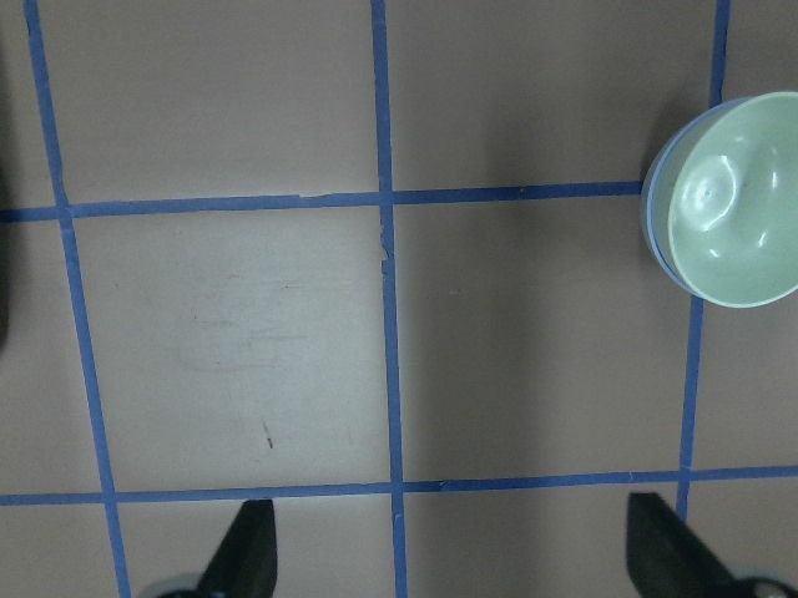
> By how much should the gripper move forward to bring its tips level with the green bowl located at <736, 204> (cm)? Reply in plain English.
The approach depth from the fingertips to the green bowl located at <736, 204> is about 27.9 cm.
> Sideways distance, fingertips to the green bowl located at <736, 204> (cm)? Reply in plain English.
To line the gripper up with the green bowl located at <736, 204>, it needs to move 23.1 cm to the right.
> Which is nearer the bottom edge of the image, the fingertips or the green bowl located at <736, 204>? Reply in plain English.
The fingertips are closer to the bottom edge than the green bowl located at <736, 204>.
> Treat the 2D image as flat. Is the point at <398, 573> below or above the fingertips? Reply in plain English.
In the 2D image, the point at <398, 573> is below the fingertips.
